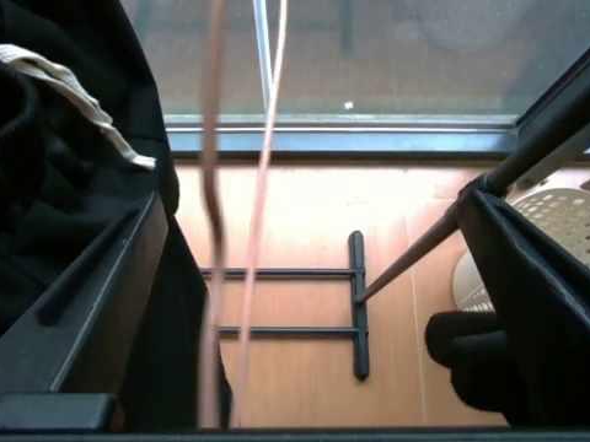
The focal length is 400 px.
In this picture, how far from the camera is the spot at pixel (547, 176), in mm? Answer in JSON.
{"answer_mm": 1189}

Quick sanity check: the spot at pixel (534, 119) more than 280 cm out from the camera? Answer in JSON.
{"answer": false}

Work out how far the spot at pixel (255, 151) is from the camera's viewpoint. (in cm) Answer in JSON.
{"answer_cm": 127.8}

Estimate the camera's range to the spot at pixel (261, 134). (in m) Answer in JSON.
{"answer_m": 1.294}

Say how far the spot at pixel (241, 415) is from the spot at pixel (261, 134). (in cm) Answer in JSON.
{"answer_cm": 83.2}

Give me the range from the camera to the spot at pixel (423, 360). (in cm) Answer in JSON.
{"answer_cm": 108.5}

